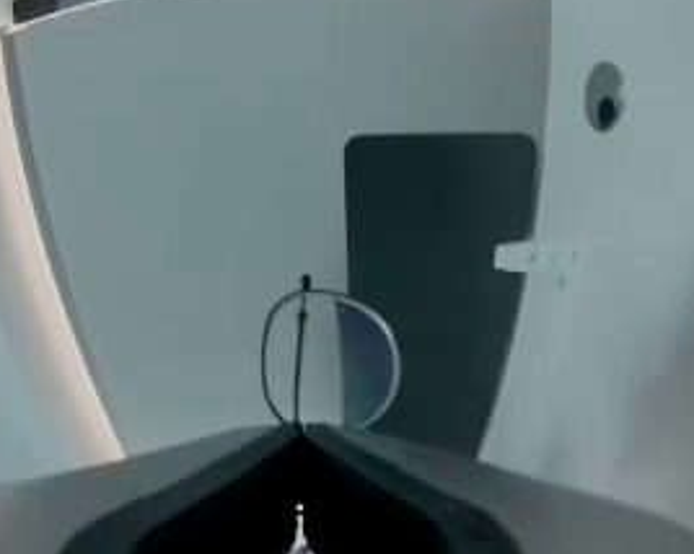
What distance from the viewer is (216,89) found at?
596 mm

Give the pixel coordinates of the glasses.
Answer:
(335, 361)

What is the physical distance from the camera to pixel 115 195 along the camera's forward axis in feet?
2.241

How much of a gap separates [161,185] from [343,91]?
0.379 metres

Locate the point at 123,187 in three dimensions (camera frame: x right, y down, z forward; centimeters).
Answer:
(-43.9, -17.0, 67.6)

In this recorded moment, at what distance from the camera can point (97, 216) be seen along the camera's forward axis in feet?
2.307

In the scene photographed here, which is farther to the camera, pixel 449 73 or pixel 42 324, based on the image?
pixel 42 324

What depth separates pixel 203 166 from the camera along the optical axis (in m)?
0.654

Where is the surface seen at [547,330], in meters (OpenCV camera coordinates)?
(0.254, 0.070, 0.474)

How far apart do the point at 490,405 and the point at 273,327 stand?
429 millimetres

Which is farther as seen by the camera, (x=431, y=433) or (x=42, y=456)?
(x=42, y=456)

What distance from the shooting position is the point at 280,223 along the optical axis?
0.695m

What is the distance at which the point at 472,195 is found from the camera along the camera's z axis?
47.3 centimetres

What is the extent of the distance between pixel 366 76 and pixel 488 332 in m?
0.443

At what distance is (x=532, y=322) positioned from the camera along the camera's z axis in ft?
1.710

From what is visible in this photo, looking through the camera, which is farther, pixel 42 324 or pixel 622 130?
pixel 42 324

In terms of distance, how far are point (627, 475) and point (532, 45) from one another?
24.02 inches

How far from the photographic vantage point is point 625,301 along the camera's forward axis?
32.0 cm
